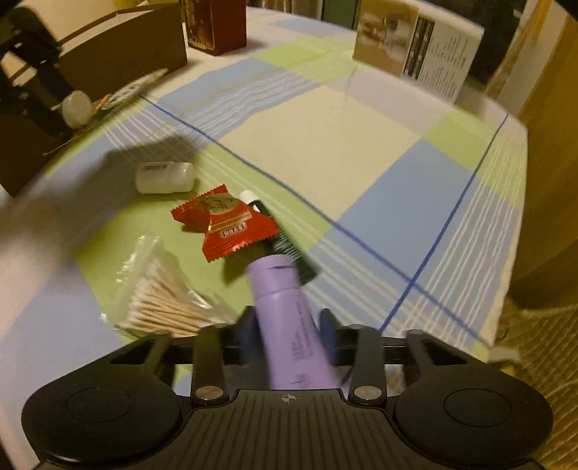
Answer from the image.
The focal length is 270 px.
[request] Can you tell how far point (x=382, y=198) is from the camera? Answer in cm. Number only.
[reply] 19.9
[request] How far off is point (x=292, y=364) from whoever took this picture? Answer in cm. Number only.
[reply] 10.1
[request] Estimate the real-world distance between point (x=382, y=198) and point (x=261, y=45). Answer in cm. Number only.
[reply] 36.1
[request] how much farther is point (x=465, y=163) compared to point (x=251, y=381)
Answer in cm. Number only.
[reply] 10.3
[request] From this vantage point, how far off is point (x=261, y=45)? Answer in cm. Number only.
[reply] 35.6
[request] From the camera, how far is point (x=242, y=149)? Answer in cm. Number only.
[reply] 22.3
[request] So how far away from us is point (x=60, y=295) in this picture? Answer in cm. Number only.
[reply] 15.5
